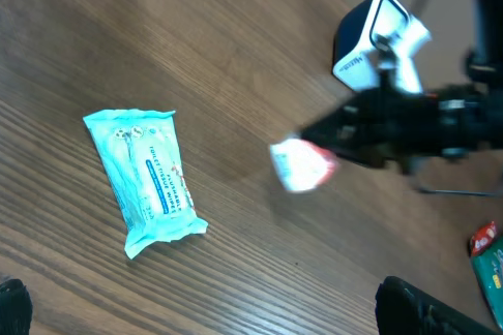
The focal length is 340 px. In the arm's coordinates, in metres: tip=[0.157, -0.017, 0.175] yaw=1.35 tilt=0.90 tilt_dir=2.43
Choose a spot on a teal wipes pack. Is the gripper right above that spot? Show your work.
Teal wipes pack: at (134, 132)
Where the gripper would land: (70, 288)
Offset right in the picture ≈ 0.031 m
Offset up in the picture ≈ 0.127 m
Picture right, in the arm's axes = (cos(yaw), sin(yaw)) = (cos(1.35), sin(1.35)) = (0.219, 0.976)
Picture up, in the arm's axes = (-sin(yaw), cos(yaw)) = (-0.976, 0.219)
Move = offset right × picture right + offset up × picture up = 0.031 × (0.219, 0.976) + 0.127 × (-0.976, 0.219) = (-0.117, 0.058) m
New position = tip + move = (0.157, -0.017) + (-0.117, 0.058) = (0.040, 0.041) m
Length of the move = √((-0.117)² + 0.058²) = 0.131 m
Lined up (within 0.02 m)? 0.131 ≥ 0.02, so no
